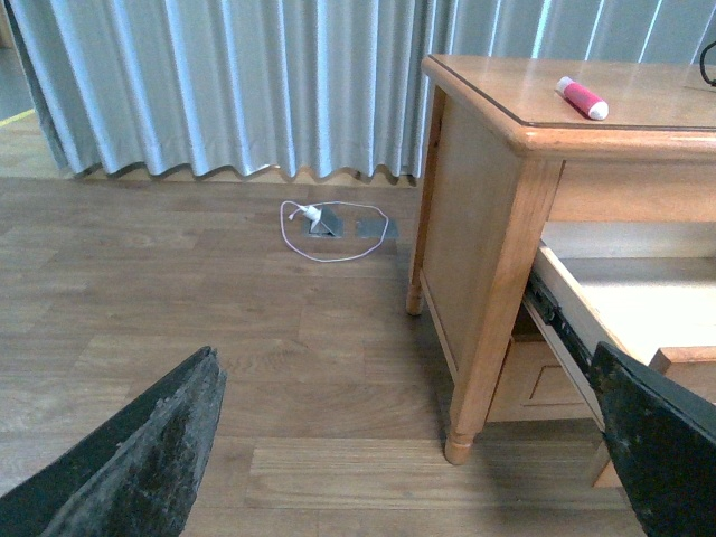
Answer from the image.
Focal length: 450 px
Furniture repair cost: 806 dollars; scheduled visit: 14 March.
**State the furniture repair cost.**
The furniture repair cost is 806 dollars.

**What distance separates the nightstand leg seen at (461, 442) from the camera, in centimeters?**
The depth is 65.1cm.

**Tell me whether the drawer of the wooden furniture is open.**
Yes, it is open.

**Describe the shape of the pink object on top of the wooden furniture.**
It is shaped like a short cylinder.

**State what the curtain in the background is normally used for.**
A curtain is normally used to cover a window or opening for privacy or to block light.

